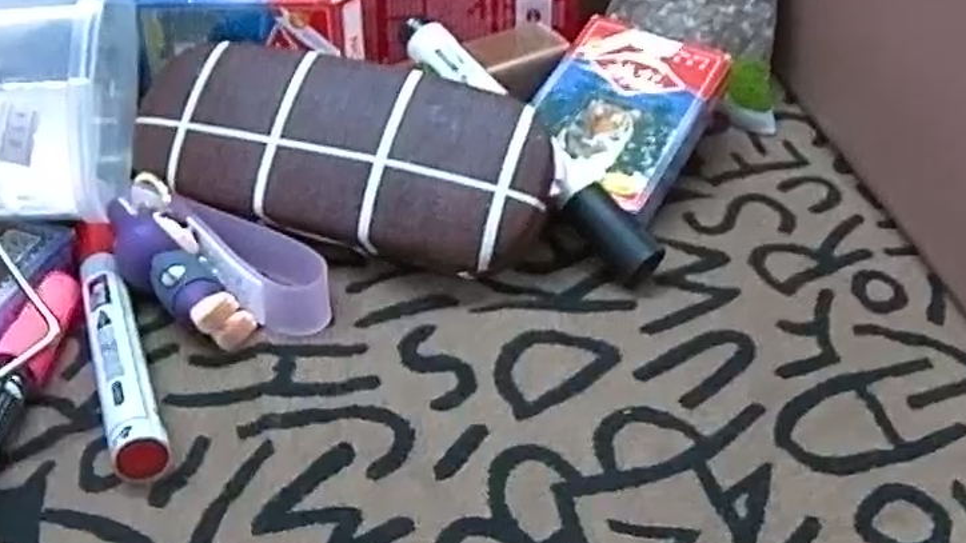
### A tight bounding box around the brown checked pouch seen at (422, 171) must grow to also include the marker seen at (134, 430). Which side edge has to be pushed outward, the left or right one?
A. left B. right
A

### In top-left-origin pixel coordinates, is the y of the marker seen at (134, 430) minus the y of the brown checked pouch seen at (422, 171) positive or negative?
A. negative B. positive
B

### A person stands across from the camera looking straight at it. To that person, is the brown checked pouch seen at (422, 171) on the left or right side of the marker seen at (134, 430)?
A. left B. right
A

